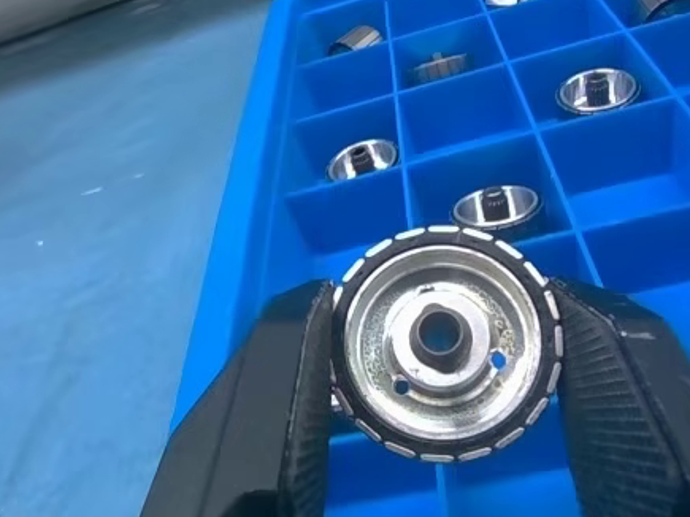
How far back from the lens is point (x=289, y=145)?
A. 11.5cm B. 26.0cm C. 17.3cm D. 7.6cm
B
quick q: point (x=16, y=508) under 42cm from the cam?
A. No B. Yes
B
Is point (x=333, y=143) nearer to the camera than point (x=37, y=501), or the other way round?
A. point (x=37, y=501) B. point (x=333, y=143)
A
